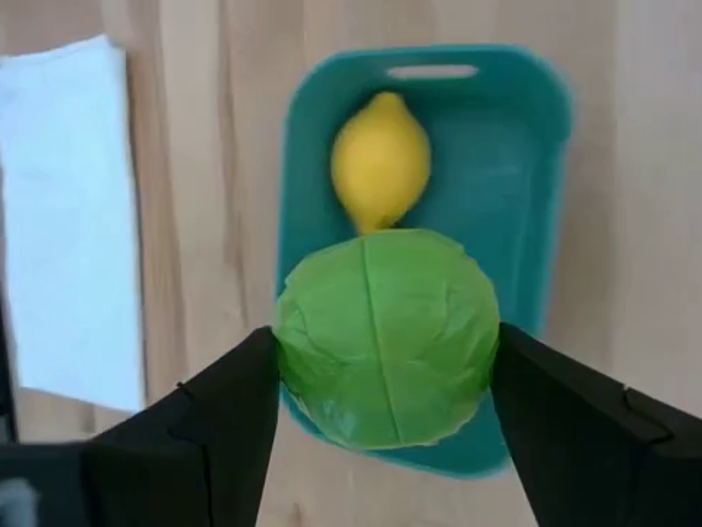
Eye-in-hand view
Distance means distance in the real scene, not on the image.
Going straight from point (515, 267) to point (544, 32) covers 10.0 centimetres.
The estimated depth of point (594, 262) from the camera is 20.3 centimetres.
The estimated distance from point (626, 119) to point (628, 152) is 1.3 centimetres.
Looking through the camera, point (544, 32) is about 20.1 centimetres away.
The distance between the lens and point (515, 267) is 21.4 centimetres.
The camera is separated from point (644, 331) by 19.9 centimetres.
